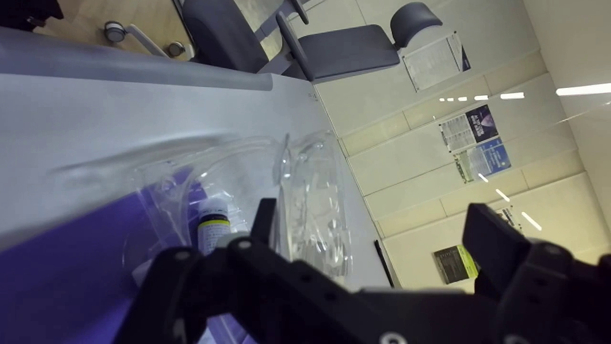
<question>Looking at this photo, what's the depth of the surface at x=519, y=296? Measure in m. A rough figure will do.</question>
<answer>approx. 0.09 meters</answer>
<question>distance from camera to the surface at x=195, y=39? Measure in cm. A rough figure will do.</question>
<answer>approx. 128 centimeters</answer>
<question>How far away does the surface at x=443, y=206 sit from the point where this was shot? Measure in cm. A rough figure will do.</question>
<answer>approx. 474 centimeters</answer>
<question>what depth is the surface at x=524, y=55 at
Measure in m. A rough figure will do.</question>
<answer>approx. 4.29 meters</answer>
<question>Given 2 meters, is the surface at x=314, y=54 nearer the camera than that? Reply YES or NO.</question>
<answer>YES</answer>
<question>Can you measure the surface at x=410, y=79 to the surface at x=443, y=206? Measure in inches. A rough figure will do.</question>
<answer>approx. 69 inches</answer>
